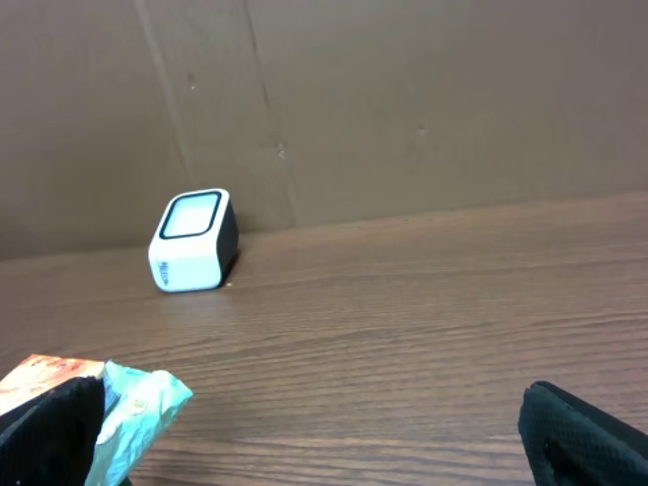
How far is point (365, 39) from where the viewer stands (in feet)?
1.725

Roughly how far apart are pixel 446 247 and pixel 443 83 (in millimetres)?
202

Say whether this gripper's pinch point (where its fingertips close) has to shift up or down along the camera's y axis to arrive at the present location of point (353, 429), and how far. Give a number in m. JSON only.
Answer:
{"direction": "down", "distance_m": 0.098}

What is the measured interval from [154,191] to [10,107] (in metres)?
0.246

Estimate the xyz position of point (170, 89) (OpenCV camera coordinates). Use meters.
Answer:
(-0.209, -0.209, 0.589)

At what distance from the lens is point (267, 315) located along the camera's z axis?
457 millimetres

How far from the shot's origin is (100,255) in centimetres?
69.8

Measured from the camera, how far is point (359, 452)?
29.2 centimetres

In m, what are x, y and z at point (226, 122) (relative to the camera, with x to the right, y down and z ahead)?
(-0.135, -0.166, 0.599)

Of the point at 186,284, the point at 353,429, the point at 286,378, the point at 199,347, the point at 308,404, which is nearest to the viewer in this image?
the point at 353,429

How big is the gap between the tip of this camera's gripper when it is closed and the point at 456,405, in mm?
252

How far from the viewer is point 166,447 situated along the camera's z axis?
0.323 m

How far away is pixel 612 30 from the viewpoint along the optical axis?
0.485 meters

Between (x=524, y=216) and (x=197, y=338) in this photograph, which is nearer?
(x=197, y=338)

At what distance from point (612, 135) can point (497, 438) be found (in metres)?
0.431

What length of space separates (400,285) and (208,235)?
230 millimetres

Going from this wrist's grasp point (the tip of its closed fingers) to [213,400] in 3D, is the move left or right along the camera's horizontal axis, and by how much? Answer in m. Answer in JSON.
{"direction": "left", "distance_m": 0.089}

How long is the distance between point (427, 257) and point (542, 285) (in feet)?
0.413

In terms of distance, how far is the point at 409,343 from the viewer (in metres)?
0.380

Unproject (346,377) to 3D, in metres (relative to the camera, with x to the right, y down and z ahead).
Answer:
(0.018, 0.109, 0.358)

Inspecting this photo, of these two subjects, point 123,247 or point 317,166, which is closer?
point 317,166

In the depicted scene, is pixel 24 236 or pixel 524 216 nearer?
pixel 524 216

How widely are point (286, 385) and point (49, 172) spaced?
56.8 centimetres

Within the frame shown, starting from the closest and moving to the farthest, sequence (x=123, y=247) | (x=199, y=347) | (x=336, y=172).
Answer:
(x=199, y=347) < (x=336, y=172) < (x=123, y=247)

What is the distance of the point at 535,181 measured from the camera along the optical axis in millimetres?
576

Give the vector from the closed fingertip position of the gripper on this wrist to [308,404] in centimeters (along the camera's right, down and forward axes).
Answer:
(-1.0, 9.0, 24.3)

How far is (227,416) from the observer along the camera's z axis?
340mm
